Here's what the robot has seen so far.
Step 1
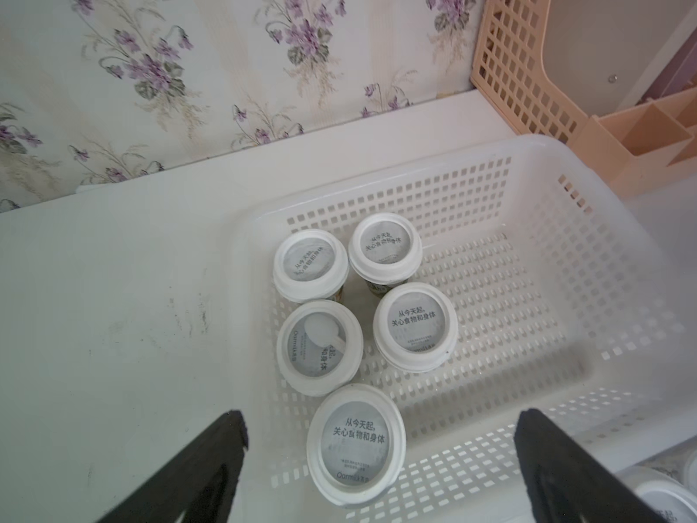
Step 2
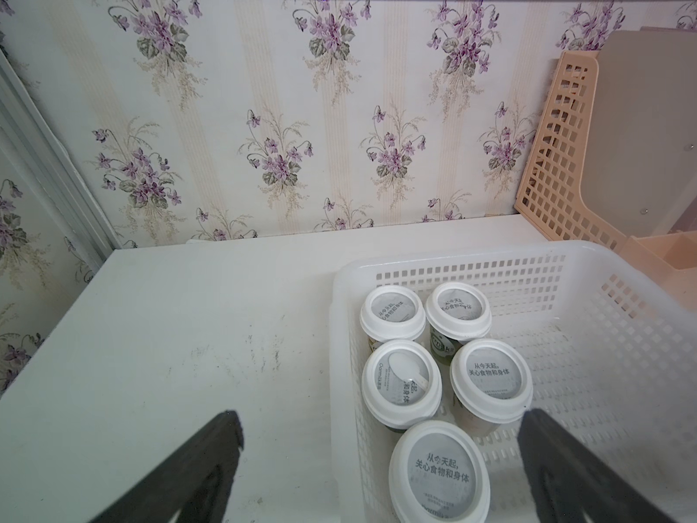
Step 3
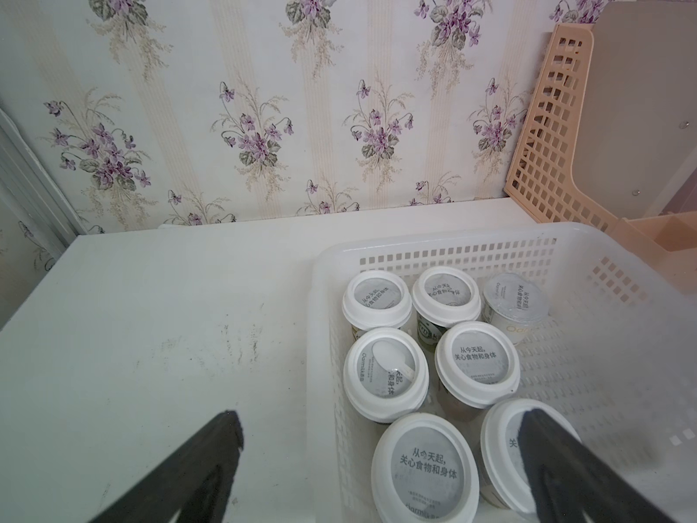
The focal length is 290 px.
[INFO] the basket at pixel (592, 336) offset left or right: 0.25 meters right
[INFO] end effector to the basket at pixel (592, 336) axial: 0.21 meters
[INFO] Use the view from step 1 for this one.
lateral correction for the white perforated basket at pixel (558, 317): right
